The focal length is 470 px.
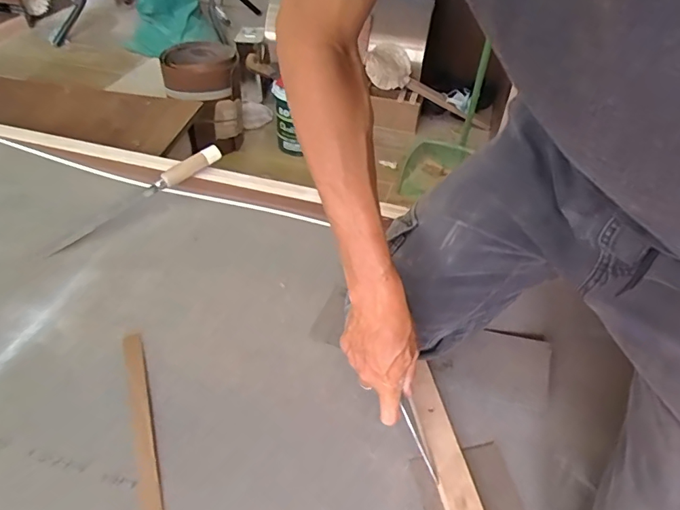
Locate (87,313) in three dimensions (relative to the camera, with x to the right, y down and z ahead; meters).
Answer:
(-0.346, 0.080, 0.637)

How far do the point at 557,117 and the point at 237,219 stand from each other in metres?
0.56

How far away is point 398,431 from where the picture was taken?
0.54 metres

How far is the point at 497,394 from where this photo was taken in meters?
0.58

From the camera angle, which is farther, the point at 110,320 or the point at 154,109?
the point at 154,109

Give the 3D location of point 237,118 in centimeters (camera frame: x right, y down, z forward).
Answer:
(-34.3, -45.7, 155.5)

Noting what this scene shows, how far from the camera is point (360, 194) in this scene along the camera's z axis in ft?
1.38

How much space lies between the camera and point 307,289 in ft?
2.24

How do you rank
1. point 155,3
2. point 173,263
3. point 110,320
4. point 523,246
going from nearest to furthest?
point 523,246 → point 110,320 → point 173,263 → point 155,3

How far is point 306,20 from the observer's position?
0.37 meters

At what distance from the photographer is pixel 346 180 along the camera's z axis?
412 mm

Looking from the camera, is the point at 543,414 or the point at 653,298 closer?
the point at 653,298

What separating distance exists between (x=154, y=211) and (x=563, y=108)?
66.7cm

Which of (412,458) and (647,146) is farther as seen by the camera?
(412,458)

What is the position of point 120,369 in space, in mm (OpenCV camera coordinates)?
(-272, 142, 576)

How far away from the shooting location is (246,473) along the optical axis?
1.635 feet

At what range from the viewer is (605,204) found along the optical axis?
1.335 ft

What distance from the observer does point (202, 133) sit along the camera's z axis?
1.48 m

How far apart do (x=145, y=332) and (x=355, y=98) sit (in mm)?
418

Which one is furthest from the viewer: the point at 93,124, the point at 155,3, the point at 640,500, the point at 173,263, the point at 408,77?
the point at 155,3

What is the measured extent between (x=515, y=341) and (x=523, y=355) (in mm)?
21

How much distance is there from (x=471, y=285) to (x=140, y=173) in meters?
0.65

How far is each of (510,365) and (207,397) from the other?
1.251 ft
